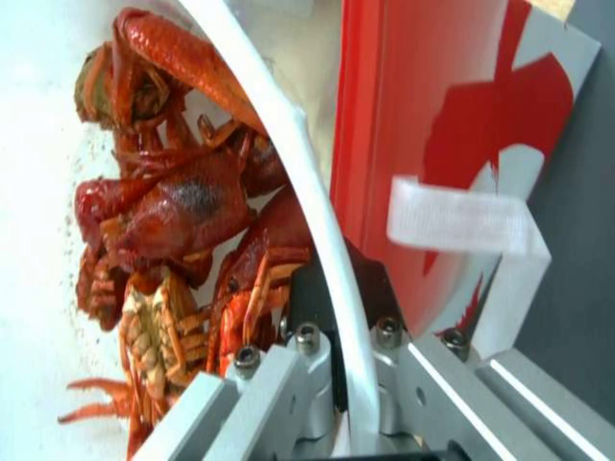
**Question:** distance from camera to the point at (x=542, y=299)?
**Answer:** The camera is 0.332 metres from the point at (x=542, y=299).

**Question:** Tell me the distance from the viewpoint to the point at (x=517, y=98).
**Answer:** 0.243 metres.

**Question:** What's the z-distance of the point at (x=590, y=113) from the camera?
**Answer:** About 0.296 metres from the camera.

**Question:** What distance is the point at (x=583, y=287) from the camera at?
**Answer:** Close to 0.305 metres.

